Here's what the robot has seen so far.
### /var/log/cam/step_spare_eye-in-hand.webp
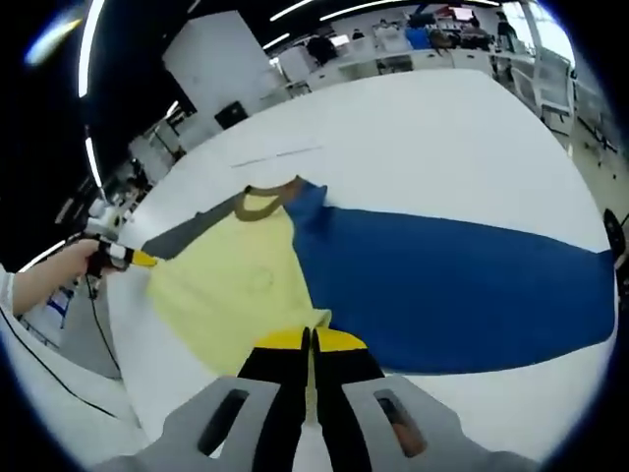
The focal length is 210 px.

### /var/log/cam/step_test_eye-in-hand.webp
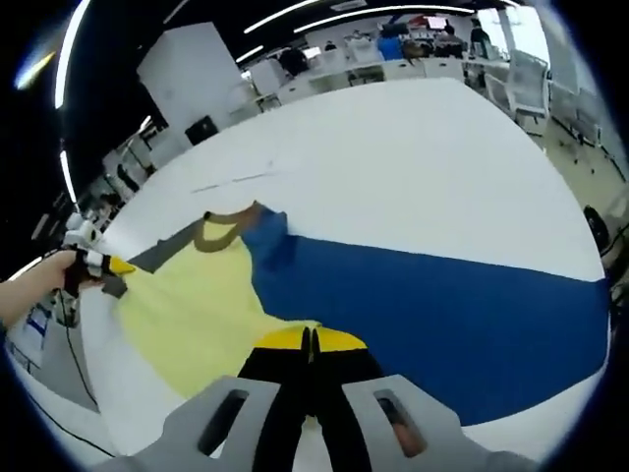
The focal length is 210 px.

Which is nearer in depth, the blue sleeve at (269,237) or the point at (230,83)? The blue sleeve at (269,237).
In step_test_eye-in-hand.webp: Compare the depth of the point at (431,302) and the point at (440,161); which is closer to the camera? The point at (431,302).
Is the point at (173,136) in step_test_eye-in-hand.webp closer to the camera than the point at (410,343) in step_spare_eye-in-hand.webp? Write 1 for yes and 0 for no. 0
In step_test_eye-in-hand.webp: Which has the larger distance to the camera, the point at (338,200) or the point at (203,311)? The point at (338,200).
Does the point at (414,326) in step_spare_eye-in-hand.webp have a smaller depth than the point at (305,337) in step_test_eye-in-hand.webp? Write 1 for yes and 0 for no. 0
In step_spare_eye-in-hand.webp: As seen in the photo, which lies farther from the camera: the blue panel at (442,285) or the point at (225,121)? The point at (225,121).
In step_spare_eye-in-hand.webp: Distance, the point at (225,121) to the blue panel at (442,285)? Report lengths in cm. 286.0 cm.
